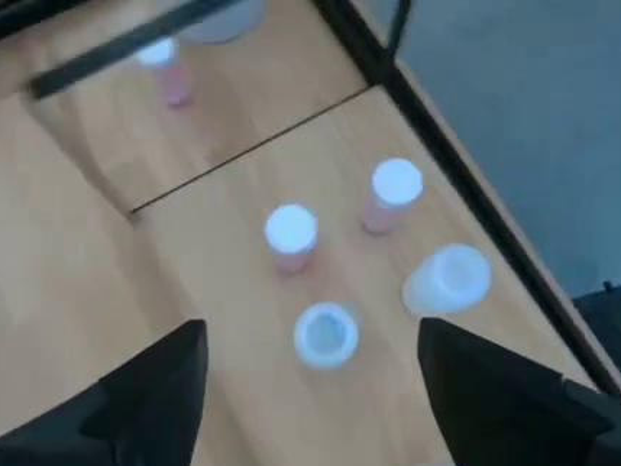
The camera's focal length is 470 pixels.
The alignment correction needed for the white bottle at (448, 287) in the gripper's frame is 82 millimeters right and 45 millimeters down.
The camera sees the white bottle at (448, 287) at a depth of 242 millimeters.
